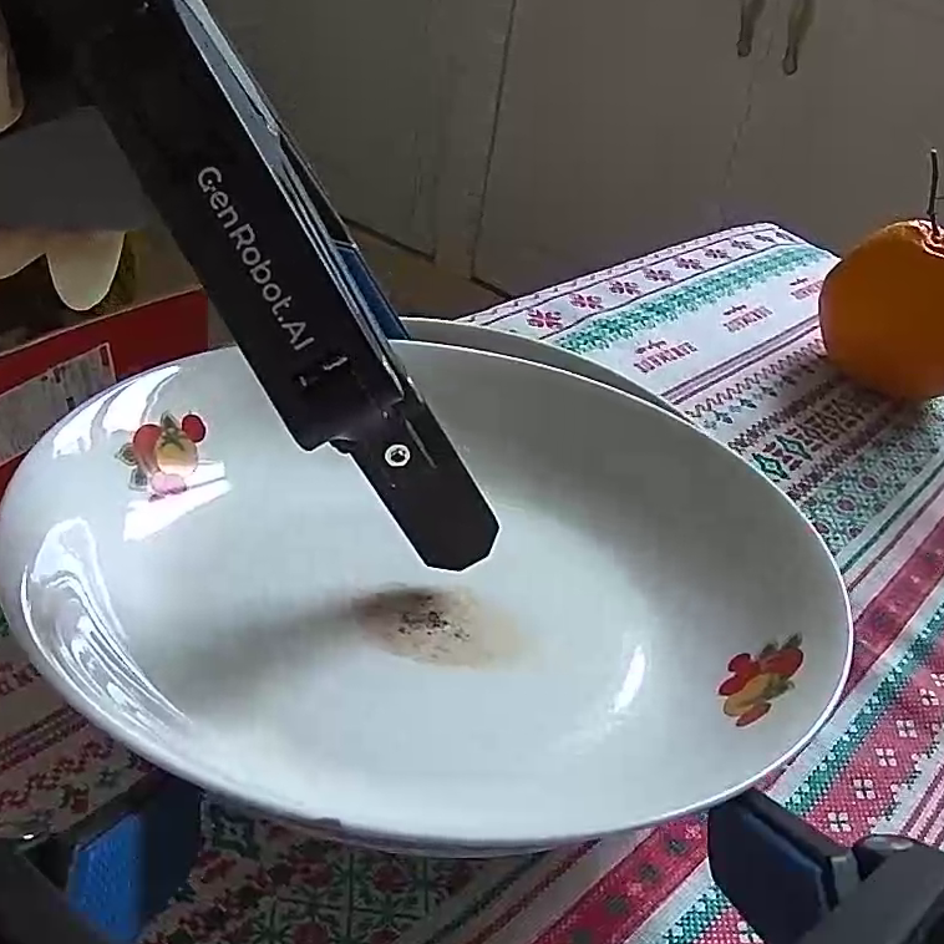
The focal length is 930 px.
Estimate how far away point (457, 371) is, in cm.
23.0
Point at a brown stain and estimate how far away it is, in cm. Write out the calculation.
Location: (421, 623)
Edges: (357, 625), (518, 629)
Span in pixels = √((518 - 357)² + (629 - 625)²) = 161 px
True span ≈ 3.2 cm
Distance from the camera = focal length × true span / span in pixels = 930 × 3.2 / 161 = 18.5 cm
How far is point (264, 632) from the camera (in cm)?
17.6
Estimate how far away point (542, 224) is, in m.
1.264
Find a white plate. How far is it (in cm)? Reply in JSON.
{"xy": [207, 584], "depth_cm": 18.2}
